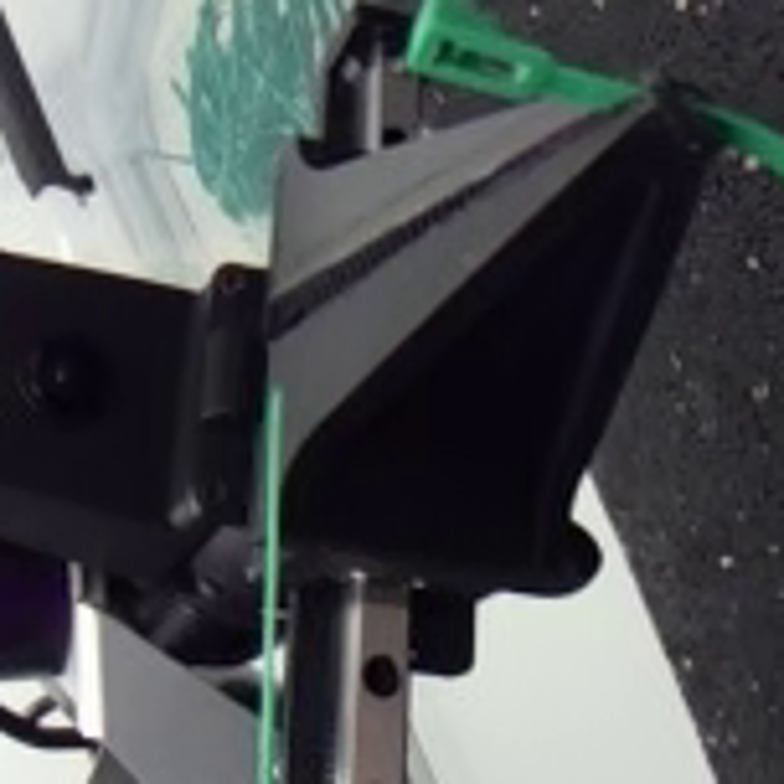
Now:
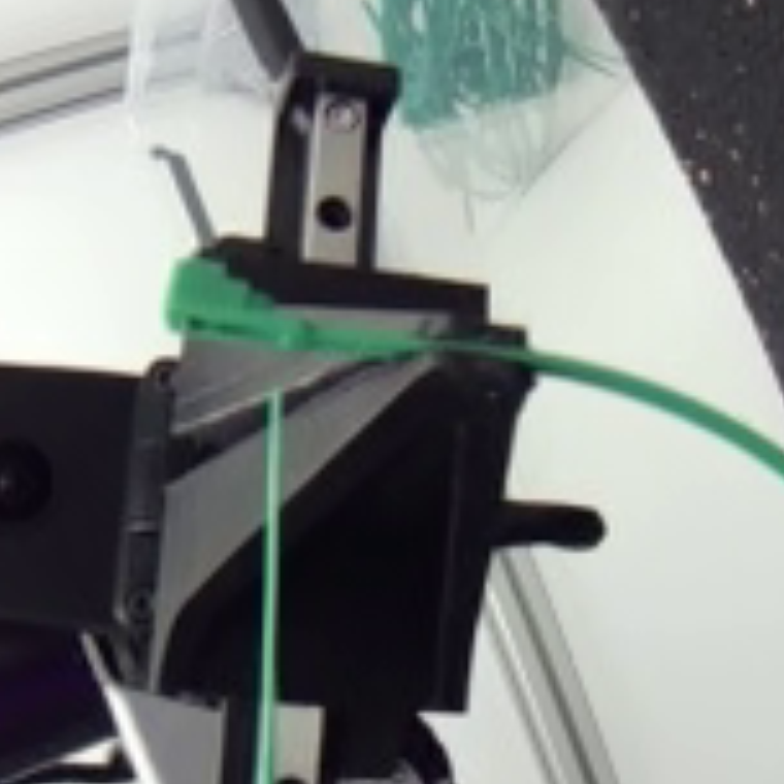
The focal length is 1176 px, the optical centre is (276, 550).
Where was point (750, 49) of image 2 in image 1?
hidden
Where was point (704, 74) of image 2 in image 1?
hidden
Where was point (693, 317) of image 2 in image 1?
hidden
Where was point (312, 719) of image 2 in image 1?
out of view
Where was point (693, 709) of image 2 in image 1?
out of view
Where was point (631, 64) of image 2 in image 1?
hidden
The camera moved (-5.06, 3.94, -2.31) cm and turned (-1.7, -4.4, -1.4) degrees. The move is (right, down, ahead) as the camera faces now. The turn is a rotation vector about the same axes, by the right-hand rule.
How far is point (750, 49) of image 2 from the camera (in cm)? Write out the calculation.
Same point in image 1: hidden, so can't triangulate
Estimated depth ≈ 39.5 cm
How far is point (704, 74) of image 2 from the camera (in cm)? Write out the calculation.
Same point in image 1: hidden, so can't triangulate
Estimated depth ≈ 42.9 cm
